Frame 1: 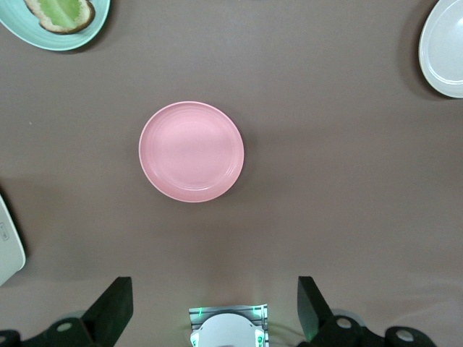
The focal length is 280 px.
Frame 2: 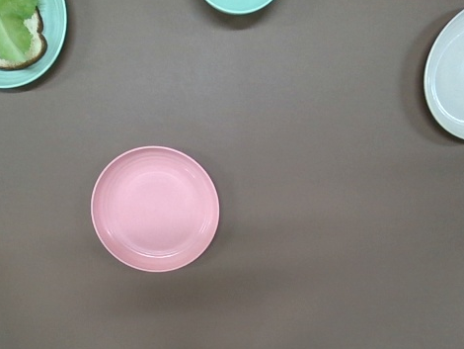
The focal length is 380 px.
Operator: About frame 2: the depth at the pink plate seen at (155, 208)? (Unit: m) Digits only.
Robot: 0.612
